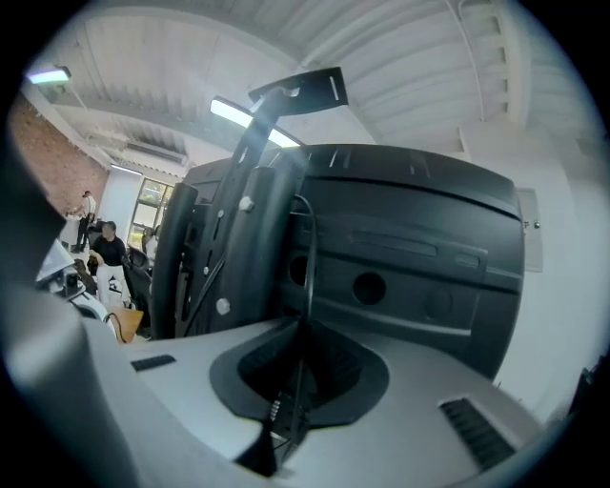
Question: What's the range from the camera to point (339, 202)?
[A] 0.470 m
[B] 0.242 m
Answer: [B] 0.242 m

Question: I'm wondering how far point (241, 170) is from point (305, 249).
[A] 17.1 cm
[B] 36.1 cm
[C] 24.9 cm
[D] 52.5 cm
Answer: [A] 17.1 cm

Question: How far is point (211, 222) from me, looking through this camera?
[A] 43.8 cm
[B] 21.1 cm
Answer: [B] 21.1 cm

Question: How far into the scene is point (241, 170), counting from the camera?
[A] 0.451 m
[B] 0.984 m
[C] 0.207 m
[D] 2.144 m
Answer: [C] 0.207 m

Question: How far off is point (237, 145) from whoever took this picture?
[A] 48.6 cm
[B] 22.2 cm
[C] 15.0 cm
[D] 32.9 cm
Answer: [B] 22.2 cm

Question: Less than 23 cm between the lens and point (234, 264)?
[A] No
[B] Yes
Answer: [B] Yes

